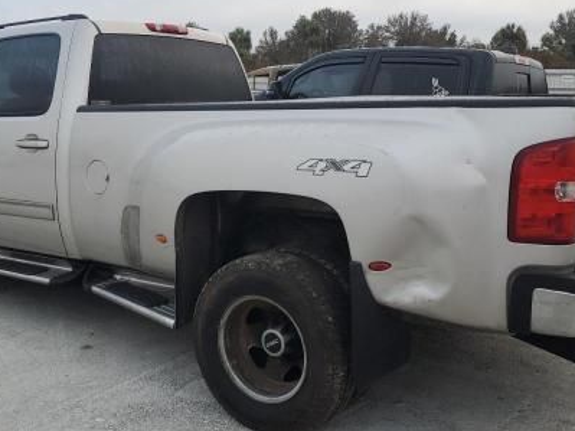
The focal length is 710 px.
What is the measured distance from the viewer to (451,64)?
6.42m

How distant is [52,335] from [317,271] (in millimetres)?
2165

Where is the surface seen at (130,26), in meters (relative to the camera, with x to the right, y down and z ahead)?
(-0.99, -1.19, 4.42)

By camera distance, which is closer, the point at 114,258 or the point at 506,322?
the point at 506,322

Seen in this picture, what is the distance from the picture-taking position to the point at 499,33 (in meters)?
65.5

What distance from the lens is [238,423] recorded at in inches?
131

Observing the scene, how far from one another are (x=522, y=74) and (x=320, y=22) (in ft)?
183

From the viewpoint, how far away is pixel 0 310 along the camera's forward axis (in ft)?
16.0

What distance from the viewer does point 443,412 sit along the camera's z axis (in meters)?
3.53

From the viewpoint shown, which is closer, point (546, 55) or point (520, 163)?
point (520, 163)

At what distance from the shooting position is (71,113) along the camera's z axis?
13.1ft

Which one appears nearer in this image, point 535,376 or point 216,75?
point 535,376

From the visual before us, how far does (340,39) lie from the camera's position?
5749 cm

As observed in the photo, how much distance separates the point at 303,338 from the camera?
9.87 feet

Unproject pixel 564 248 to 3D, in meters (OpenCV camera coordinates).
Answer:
(1.00, 0.12, 2.63)

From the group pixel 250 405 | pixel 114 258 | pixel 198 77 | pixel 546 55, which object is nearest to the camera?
pixel 250 405

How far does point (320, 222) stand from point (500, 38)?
65180 millimetres

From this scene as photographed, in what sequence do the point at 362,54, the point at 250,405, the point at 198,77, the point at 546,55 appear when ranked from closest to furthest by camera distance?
1. the point at 250,405
2. the point at 198,77
3. the point at 362,54
4. the point at 546,55

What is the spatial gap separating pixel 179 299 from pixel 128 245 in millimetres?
472

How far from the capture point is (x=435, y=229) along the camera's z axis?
2704 millimetres

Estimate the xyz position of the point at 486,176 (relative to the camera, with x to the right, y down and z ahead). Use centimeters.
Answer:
(71, -14, 260)

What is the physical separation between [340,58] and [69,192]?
12.6 ft

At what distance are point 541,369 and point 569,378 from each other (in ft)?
0.52
